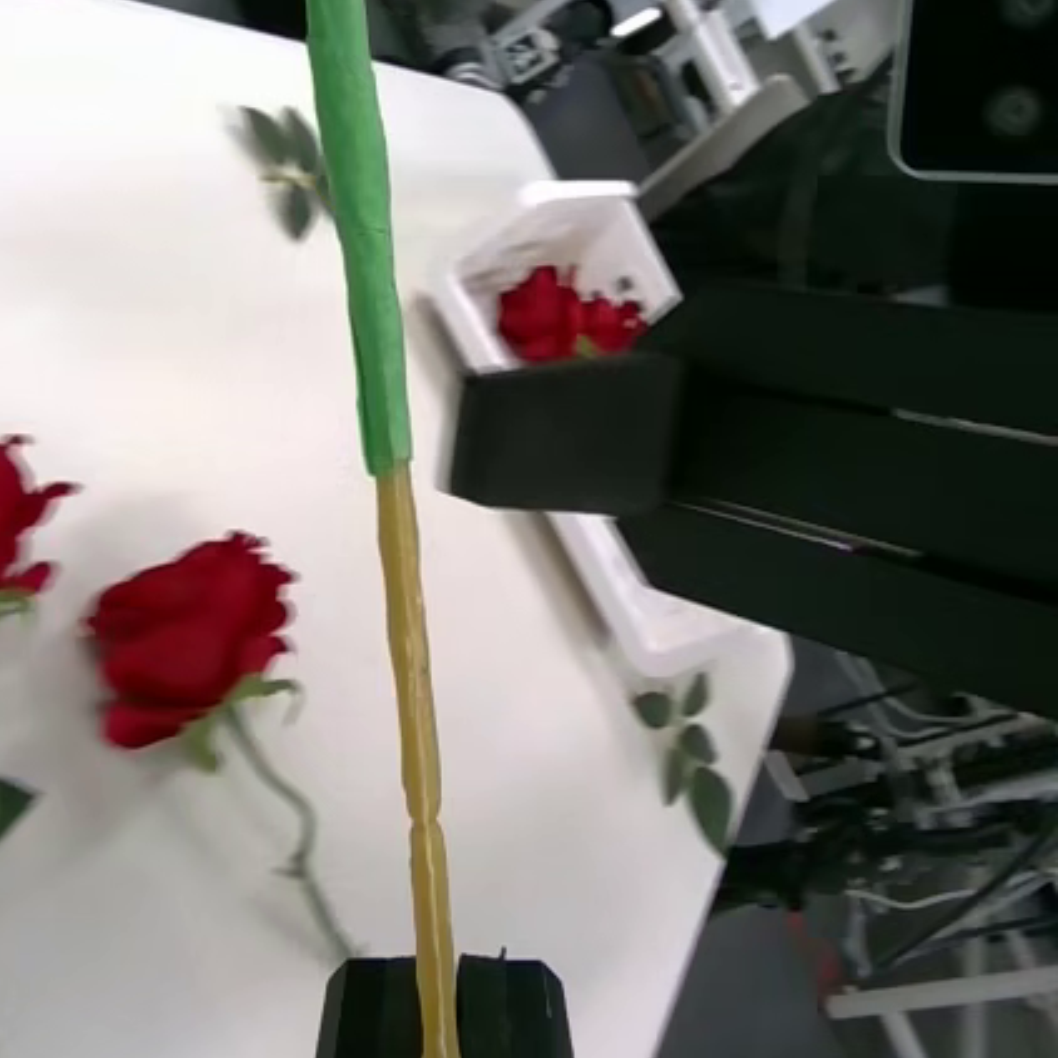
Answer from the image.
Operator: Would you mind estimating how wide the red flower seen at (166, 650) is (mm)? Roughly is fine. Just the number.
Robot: 76
